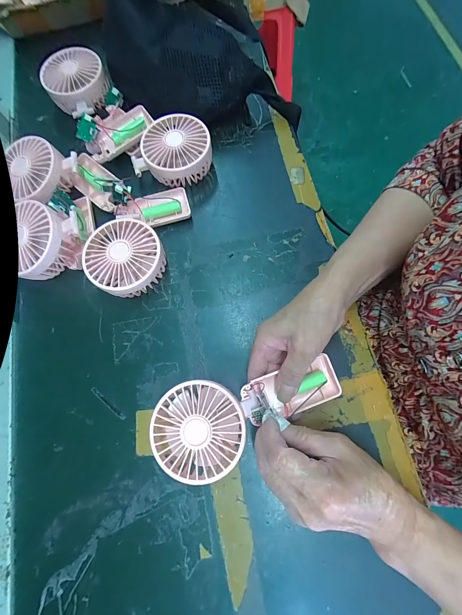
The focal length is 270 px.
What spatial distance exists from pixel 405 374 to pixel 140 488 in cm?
28.4

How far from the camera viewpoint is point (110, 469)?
0.28m

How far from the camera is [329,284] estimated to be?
0.24 m

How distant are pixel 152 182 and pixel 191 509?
0.39 metres

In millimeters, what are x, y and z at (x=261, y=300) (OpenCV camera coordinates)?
(36, -8, 319)

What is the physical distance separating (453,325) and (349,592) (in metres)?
0.25

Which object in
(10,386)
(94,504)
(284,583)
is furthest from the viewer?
(10,386)

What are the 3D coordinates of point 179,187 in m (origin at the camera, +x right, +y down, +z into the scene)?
(-0.067, -0.156, 0.353)

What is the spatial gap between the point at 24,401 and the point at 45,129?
0.40m

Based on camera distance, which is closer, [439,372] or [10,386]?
[439,372]

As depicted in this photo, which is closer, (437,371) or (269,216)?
(437,371)

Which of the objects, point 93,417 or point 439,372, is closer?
point 439,372

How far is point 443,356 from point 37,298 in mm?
421

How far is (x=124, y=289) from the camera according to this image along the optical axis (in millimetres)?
290

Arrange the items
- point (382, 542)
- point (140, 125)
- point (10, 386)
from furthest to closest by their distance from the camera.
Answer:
point (140, 125), point (10, 386), point (382, 542)

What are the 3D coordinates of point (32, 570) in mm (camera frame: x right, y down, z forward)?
(-189, 251, 258)

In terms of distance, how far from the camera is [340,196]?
1248 millimetres

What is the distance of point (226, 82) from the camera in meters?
0.34

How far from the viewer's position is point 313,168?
1.32 metres

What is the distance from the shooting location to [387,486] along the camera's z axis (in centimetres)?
19.9

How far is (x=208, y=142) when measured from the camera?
0.34m

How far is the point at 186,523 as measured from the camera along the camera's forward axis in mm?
261

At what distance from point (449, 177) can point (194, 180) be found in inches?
11.04
